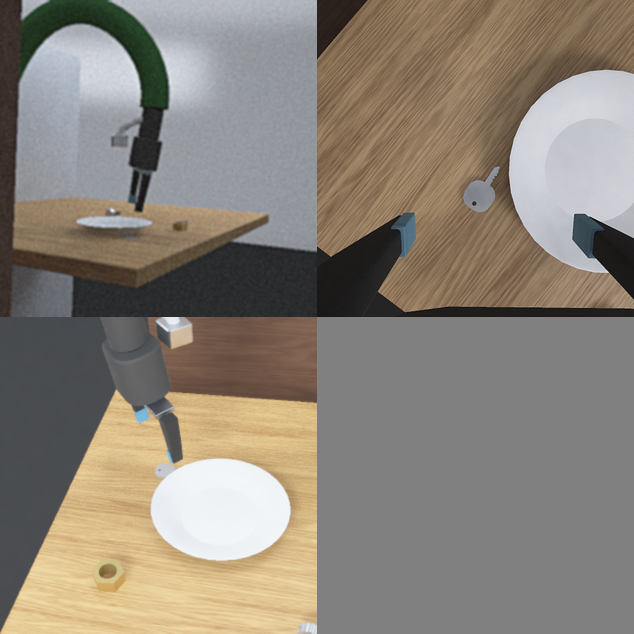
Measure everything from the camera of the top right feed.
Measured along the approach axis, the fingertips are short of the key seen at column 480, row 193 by 6.2 cm.
